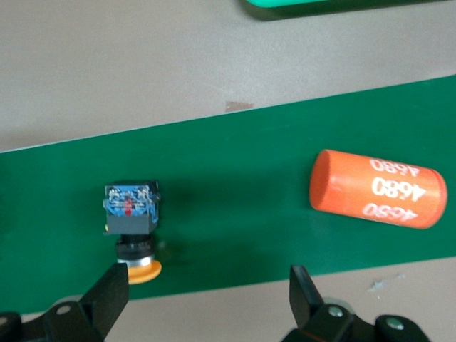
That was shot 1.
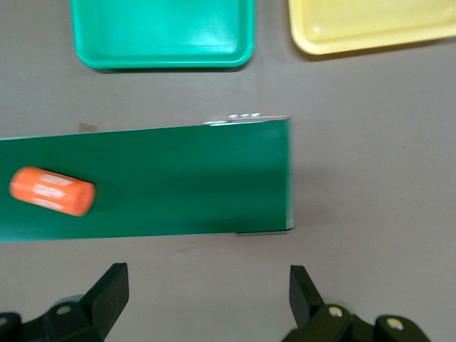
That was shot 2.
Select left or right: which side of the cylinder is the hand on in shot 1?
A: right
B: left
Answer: B
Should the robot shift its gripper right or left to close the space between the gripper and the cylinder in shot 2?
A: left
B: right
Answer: A
